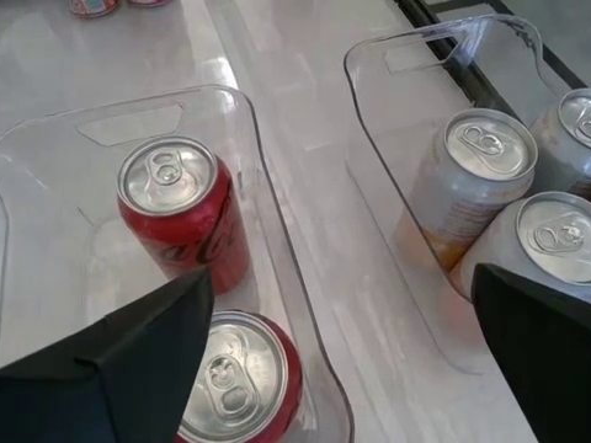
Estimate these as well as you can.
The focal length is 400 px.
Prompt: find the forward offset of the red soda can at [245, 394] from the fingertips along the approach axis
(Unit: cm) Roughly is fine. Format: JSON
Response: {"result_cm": 4}

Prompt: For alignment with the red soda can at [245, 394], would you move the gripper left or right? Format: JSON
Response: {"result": "left"}

